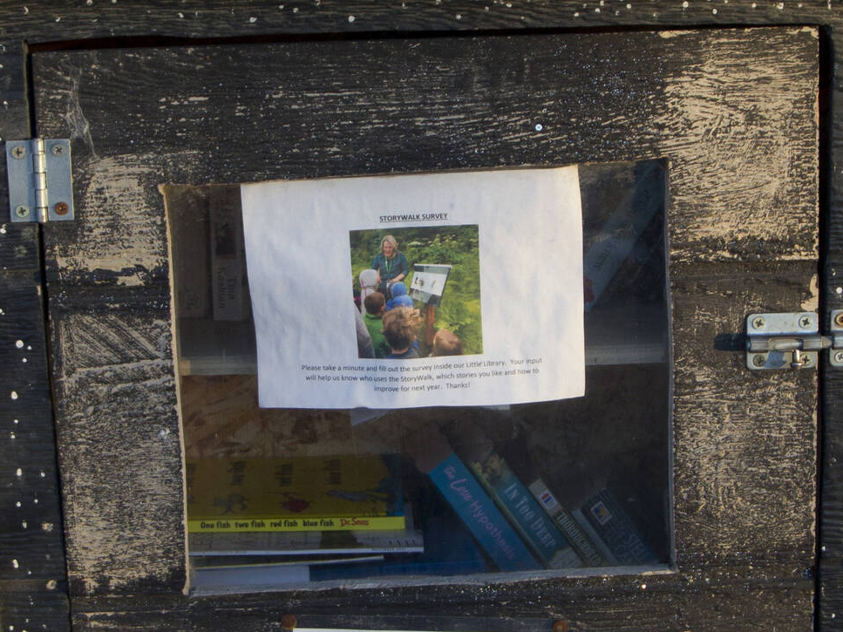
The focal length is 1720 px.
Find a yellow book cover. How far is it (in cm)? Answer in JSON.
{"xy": [292, 494], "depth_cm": 117.4}
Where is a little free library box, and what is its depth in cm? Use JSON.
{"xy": [424, 266], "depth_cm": 110.6}
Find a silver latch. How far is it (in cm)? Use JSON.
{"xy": [798, 339], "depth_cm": 111.5}
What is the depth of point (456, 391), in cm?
111.9
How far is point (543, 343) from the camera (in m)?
1.12
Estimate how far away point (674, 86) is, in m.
1.08
